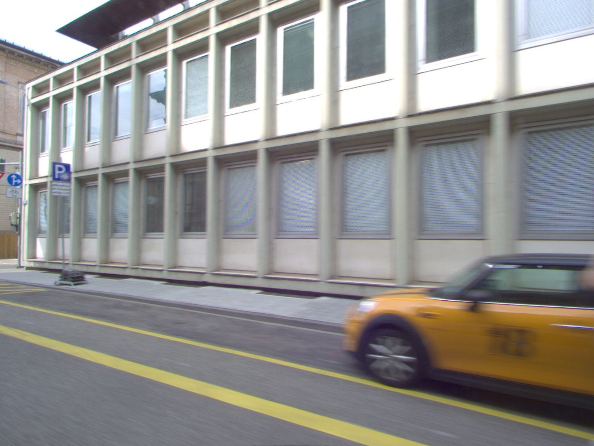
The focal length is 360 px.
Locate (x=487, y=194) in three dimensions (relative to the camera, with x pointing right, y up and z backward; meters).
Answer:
(3.99, 0.57, -7.75)

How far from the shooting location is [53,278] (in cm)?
1289

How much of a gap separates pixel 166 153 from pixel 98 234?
4433 mm

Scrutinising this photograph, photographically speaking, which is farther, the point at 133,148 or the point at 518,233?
the point at 133,148

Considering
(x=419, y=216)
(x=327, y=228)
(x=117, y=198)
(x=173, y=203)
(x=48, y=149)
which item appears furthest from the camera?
(x=48, y=149)

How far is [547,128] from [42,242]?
1972 centimetres

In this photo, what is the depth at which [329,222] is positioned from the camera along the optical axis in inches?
366

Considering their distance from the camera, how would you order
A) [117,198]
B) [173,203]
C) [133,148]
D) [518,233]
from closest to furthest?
1. [518,233]
2. [173,203]
3. [133,148]
4. [117,198]

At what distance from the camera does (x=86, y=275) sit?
536 inches

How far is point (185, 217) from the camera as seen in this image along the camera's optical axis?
12.4 meters

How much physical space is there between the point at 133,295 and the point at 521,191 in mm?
9340

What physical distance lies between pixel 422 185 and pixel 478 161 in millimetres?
1216

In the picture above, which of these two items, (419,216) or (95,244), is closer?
(419,216)

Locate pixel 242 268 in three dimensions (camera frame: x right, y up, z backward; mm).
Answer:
(-1621, -1301, -10850)

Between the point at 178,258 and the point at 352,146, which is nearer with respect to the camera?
the point at 352,146

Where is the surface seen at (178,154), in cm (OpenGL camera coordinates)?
(-395, 219, -1202)

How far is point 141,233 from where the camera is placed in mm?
13342

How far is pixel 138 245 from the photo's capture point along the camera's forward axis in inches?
523

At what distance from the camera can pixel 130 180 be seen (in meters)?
13.2

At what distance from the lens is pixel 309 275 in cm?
973

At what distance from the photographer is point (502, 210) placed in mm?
7308

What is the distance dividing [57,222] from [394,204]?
49.9 ft

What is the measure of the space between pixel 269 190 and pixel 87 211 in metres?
9.49
